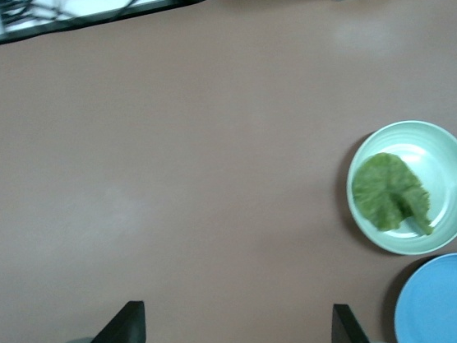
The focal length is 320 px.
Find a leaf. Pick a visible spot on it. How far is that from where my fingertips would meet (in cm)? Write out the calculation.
Where the fingertips would meet: pixel (238, 319), depth ≈ 16.4 cm
Leaf: pixel (390, 195), depth ≈ 47.6 cm
Ahead = object depth - fingertip depth = 47.6 - 16.4 = 31.2 cm
Right of the fingertips ≈ 20.8 cm
Down from the fingertips ≈ -6.7 cm
Straight-line distance = √(ahead² + right² + down²) = √(31.2² + 20.8² + (-6.7)²) = 38.1 cm
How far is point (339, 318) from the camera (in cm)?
13.4
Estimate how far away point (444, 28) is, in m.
0.502
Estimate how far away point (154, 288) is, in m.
0.465
